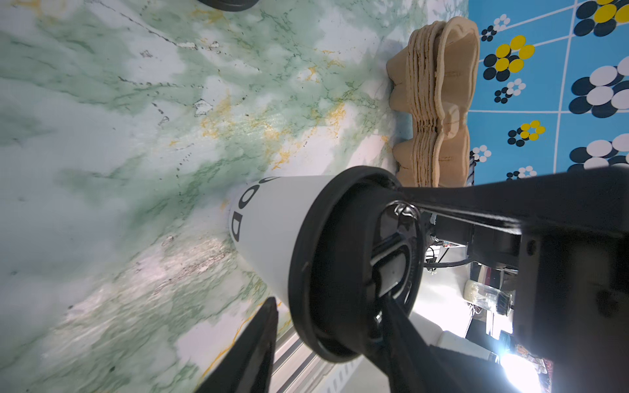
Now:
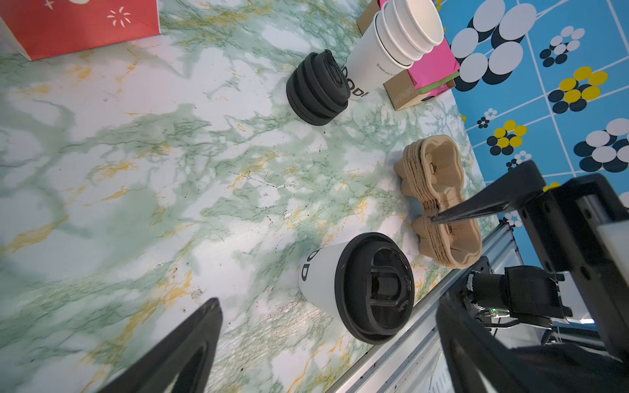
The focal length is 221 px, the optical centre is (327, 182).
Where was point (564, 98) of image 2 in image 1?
[594, 15]
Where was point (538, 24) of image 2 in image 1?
out of view
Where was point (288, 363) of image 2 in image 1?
[205, 339]
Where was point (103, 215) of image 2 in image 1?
out of view
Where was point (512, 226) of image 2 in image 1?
[476, 161]
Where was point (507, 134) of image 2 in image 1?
[510, 54]
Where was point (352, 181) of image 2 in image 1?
[328, 72]
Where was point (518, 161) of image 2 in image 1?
[509, 90]
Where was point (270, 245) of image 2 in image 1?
[163, 162]
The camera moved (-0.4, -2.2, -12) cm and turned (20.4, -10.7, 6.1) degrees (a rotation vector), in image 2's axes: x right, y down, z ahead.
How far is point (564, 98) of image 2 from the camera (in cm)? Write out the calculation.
Same point in image 1: (594, 15)
Lens distortion: small, but non-square pixels can throw off triangulation
Estimated depth ≈ 54.3 cm
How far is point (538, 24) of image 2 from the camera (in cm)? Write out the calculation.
Same point in image 1: out of view, so can't triangulate
Estimated depth ≈ 55.6 cm
